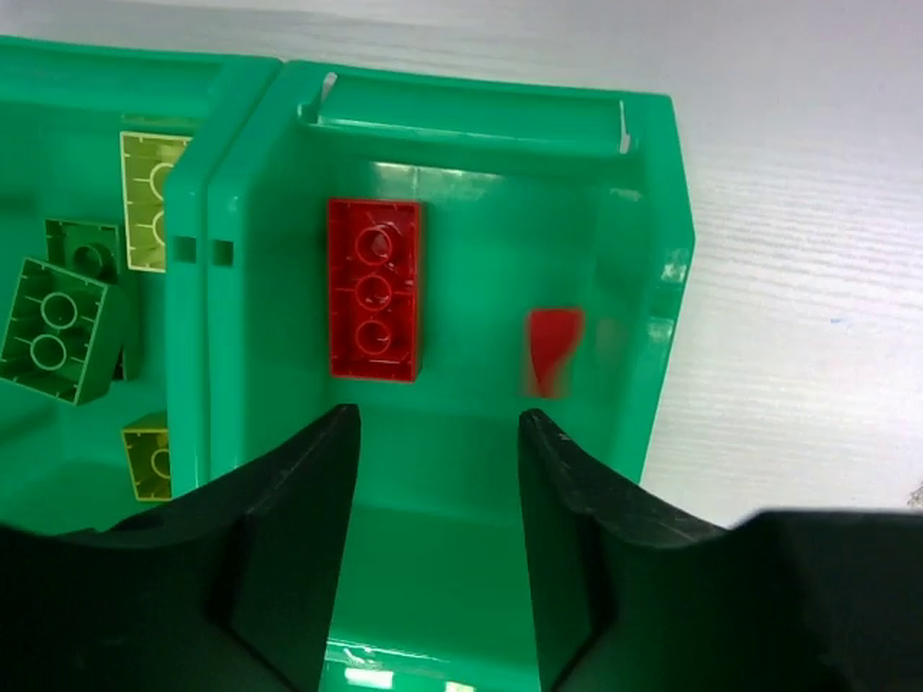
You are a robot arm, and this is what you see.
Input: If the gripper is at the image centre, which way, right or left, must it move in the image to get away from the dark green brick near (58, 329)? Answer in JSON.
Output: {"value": "right"}
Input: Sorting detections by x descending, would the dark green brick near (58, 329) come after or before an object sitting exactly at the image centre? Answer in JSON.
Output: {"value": "after"}
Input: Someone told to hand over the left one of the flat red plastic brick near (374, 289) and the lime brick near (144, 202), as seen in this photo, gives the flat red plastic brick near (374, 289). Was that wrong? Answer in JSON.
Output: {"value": "yes"}
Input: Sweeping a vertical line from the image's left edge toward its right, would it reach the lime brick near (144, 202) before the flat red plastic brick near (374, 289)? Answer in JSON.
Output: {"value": "yes"}
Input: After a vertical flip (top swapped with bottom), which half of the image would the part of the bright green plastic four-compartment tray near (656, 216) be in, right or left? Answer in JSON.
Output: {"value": "right"}
